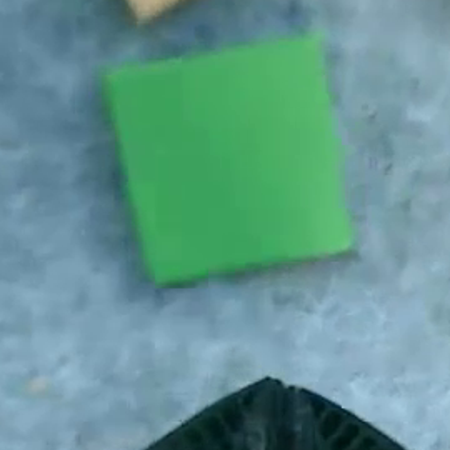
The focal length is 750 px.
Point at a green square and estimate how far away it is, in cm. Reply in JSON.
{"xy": [227, 140], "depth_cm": 12.1}
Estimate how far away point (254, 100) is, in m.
0.120
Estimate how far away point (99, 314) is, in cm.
13.8
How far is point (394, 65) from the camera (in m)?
0.129
